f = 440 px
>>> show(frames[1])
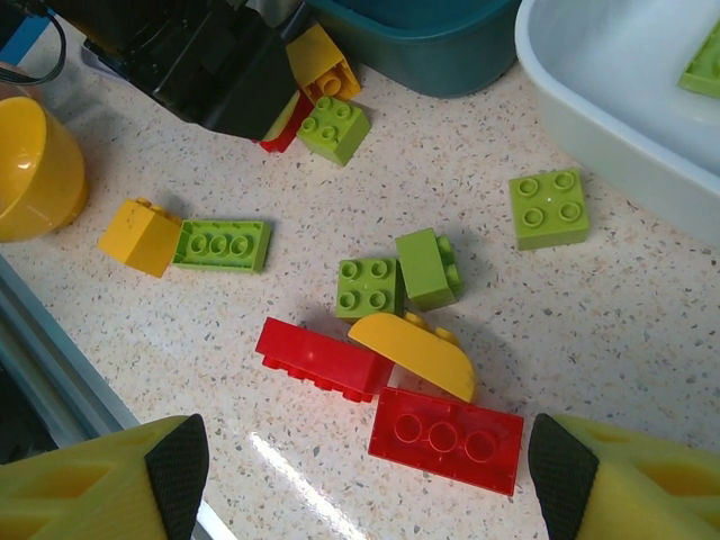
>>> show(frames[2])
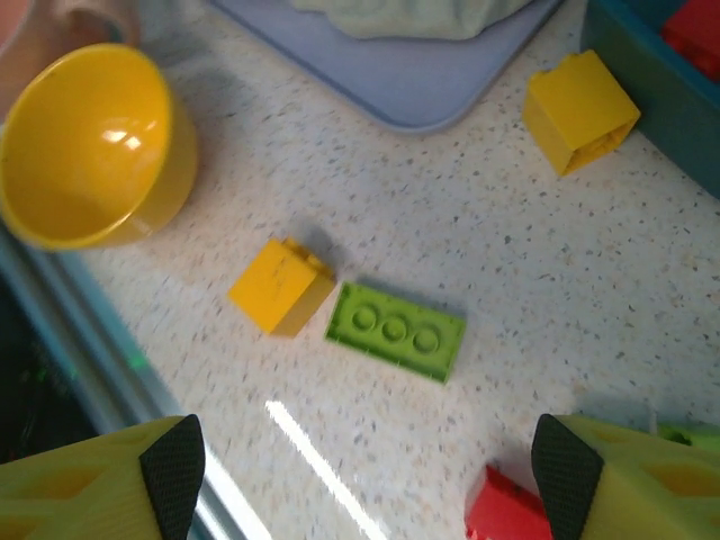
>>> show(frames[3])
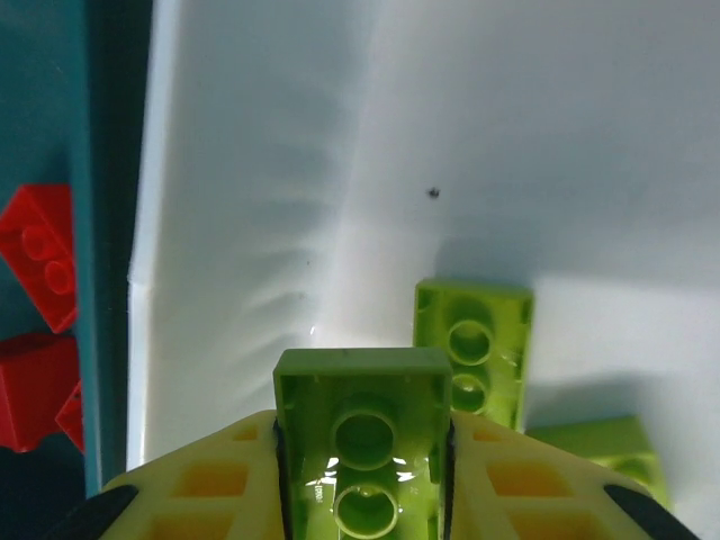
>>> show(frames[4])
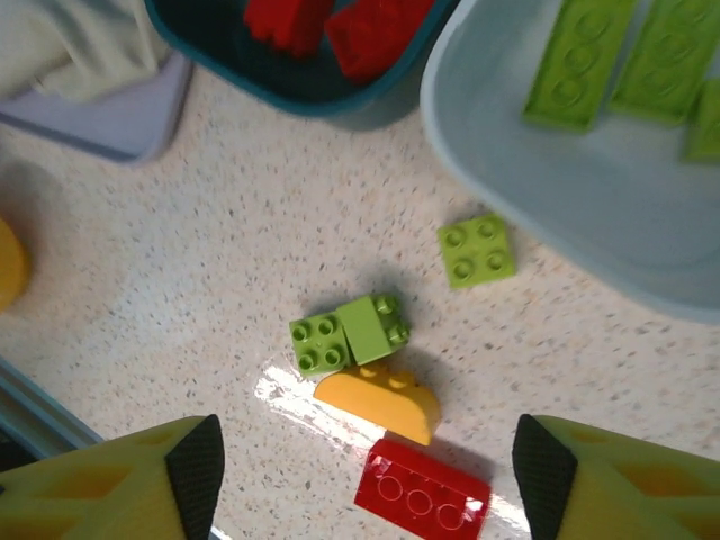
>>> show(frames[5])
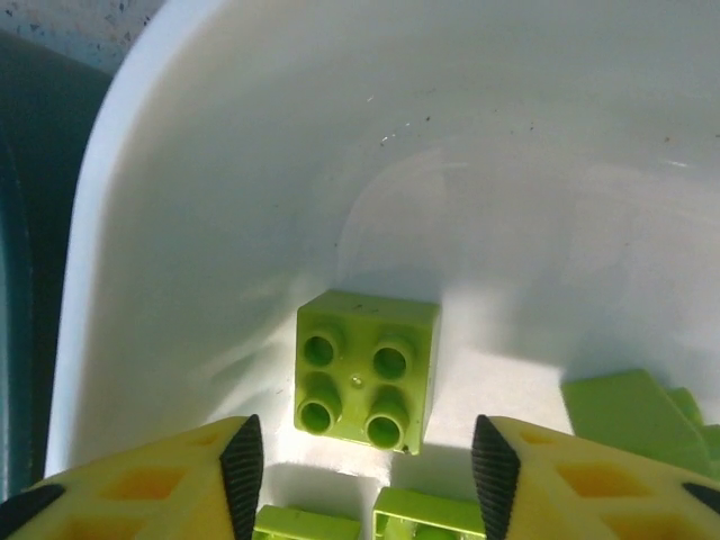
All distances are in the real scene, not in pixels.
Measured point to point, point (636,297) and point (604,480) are 0.046 m apart.
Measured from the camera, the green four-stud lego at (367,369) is 0.099 m away.
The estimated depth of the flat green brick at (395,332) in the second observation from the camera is 0.215 m.
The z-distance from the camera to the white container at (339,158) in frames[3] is 0.134 m.
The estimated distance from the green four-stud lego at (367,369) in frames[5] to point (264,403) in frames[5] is 0.037 m.
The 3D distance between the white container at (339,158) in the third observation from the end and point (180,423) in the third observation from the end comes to 0.086 m.
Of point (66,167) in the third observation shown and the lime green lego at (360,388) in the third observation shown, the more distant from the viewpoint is point (66,167) in the third observation shown.
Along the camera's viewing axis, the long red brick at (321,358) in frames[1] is 0.211 m out.
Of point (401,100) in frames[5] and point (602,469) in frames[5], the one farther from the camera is point (401,100) in frames[5].
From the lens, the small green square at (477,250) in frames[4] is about 0.213 m away.
